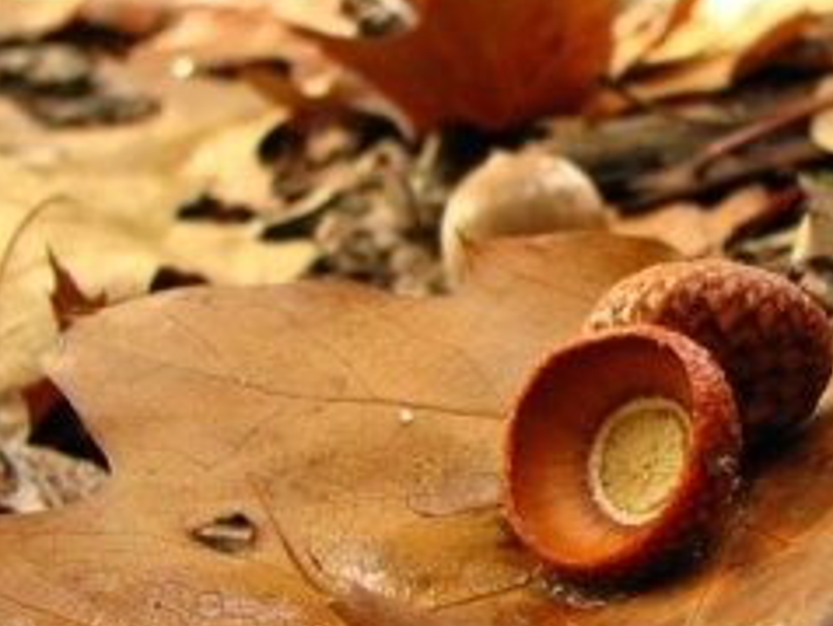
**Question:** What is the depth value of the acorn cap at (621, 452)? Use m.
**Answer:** Somewhere near 0.203 meters.

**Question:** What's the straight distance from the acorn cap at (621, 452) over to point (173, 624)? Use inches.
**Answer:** Straight line: 1.5 inches.

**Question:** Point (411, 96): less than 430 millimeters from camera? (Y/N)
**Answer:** Y

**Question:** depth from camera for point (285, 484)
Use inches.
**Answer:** About 7.9 inches.

